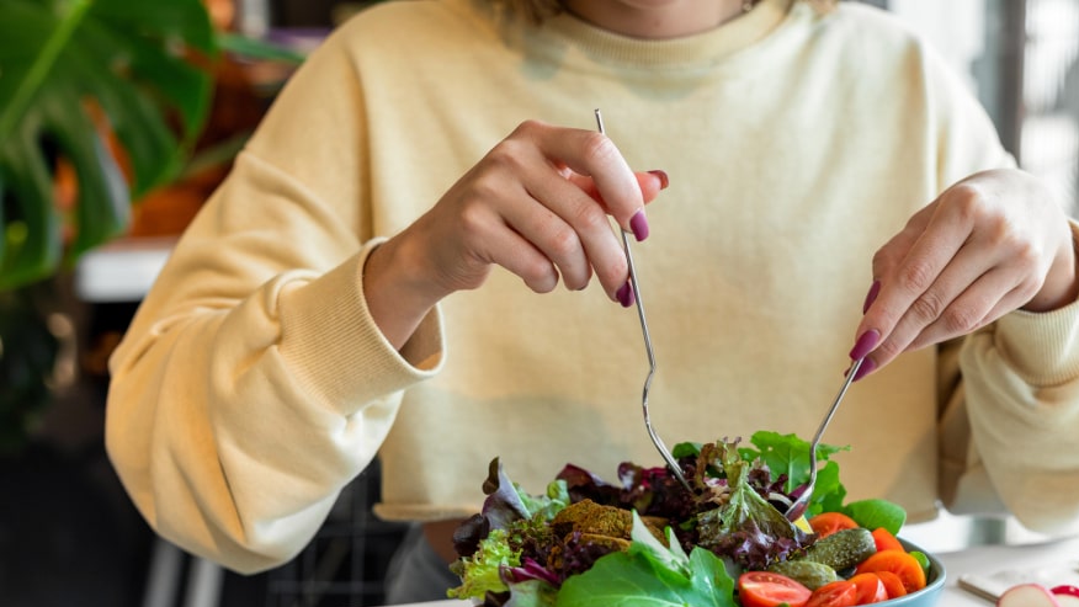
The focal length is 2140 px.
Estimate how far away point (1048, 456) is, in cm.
129.6
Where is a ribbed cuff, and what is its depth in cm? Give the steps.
Pixel: (350, 340)
Opposite edges: (276, 287), (418, 382)
Size in pixels = √((418 - 276)² + (382 - 287)²) = 171 px
Real size ≈ 9.0 cm
Depth = focal length · real size / size in pixels = 2140 · 9.0 / 171 = 112.6 cm
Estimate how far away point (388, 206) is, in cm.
134.8
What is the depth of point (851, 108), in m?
1.426
